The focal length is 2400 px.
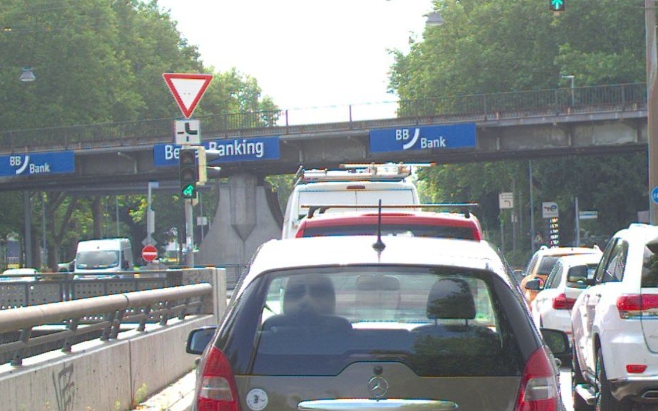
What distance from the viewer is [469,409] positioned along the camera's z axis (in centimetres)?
1012

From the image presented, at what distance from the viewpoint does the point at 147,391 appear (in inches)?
819

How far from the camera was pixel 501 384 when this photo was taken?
10.2m

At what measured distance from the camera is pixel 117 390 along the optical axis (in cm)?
1886

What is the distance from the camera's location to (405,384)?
33.4 ft

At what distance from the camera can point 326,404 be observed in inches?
401

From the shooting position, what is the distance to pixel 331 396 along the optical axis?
1022 centimetres

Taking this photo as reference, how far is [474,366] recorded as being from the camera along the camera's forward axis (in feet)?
33.4

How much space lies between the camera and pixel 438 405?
1016 centimetres
